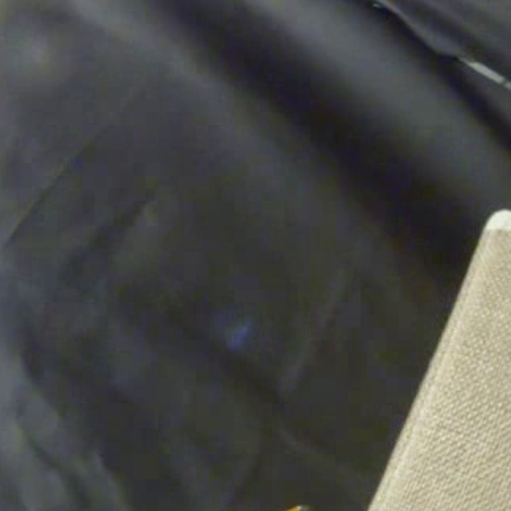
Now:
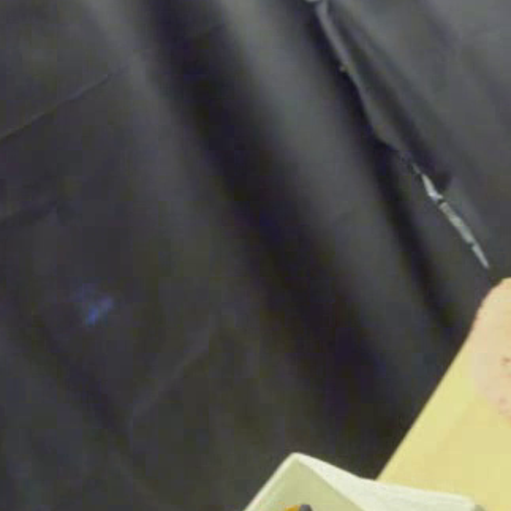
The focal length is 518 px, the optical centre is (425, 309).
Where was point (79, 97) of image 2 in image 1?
[132, 101]
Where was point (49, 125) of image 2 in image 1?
[113, 133]
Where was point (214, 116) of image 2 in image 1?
[271, 79]
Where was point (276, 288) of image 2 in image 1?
[397, 218]
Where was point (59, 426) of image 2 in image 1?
[215, 407]
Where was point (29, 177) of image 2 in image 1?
[110, 183]
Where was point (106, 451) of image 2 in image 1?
[272, 422]
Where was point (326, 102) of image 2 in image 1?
[373, 35]
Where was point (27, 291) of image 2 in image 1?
[144, 284]
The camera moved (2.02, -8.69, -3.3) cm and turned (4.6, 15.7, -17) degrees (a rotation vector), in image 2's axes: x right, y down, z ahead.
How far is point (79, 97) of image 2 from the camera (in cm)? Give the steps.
Match in image 1: (132, 101)
Lens distortion: too large to triangulate
Depth by eye ~ 51.9 cm
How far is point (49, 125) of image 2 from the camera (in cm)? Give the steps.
Match in image 1: (113, 133)
Lens distortion: too large to triangulate
Depth by eye ~ 49.7 cm
